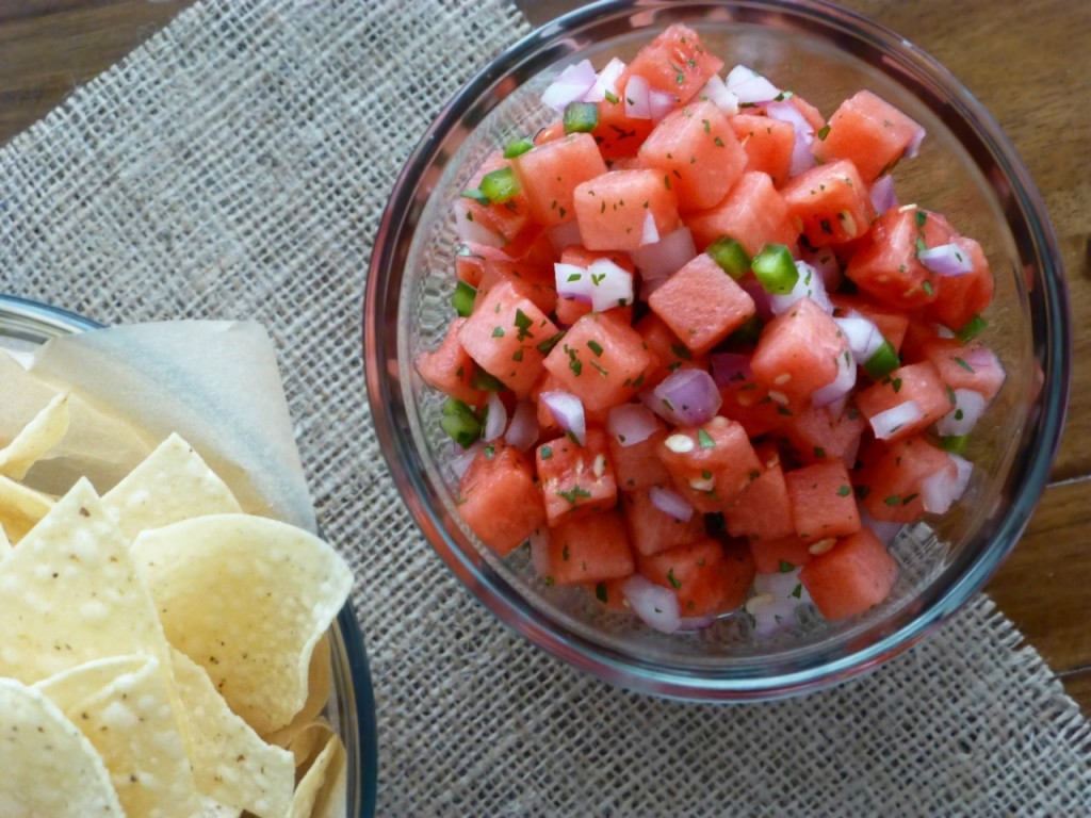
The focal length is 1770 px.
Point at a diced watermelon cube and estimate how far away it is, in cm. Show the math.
Position in the image: (501, 499)
Endpoints: (490, 444), (509, 552)
Apparent size = √((509 − 490)² + (552 − 444)²) = 110 px
Actual size ≈ 2.4 cm
Distance = focal length × actual size / apparent size = 1770 × 2.4 / 110 = 38.6 cm
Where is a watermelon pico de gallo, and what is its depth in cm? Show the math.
Position in the image: (709, 344)
Endpoints: (617, 60), (791, 623)
Apparent size = √((791 − 617)² + (623 − 60)²) = 589 px
Actual size ≈ 12.5 cm
Distance = focal length × actual size / apparent size = 1770 × 12.5 / 589 = 37.6 cm
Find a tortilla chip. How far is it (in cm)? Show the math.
Position in the image: (245, 606)
Endpoints: (183, 521), (305, 701)
Apparent size = √((305 − 183)² + (701 − 521)²) = 217 px
Actual size ≈ 4.7 cm
Distance = focal length × actual size / apparent size = 1770 × 4.7 / 217 = 38.3 cm
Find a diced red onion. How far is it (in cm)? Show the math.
Position in the image: (686, 397)
Endpoints: (653, 402), (719, 395)
Apparent size = √((719 − 653)² + (402 − 395)²) = 66 px
Actual size ≈ 1.4 cm
Distance = focal length × actual size / apparent size = 1770 × 1.4 / 66 = 37.5 cm
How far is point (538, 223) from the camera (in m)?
0.382
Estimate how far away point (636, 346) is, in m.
0.367
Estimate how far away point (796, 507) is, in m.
0.377
